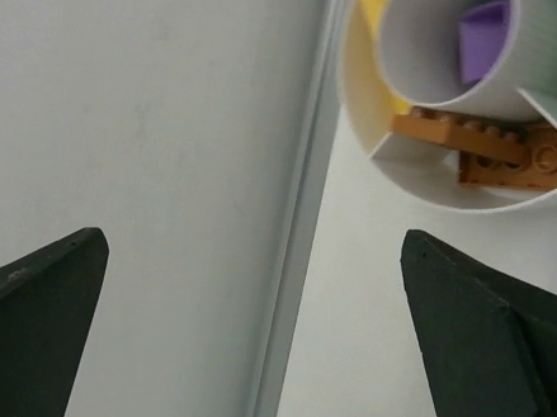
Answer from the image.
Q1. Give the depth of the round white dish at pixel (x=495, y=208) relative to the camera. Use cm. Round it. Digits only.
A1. 21

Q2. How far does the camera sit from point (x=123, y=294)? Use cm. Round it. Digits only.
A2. 42

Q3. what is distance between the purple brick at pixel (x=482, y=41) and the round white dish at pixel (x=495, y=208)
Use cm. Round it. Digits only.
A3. 8

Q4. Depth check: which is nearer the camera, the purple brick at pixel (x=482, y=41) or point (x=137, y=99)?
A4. purple brick at pixel (x=482, y=41)

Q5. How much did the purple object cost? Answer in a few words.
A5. Can't tell from the photo

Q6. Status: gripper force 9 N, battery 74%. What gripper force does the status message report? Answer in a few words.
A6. 9 N

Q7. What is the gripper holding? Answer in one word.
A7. Nothing

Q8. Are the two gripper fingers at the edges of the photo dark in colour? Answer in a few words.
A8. Yes, both are dark

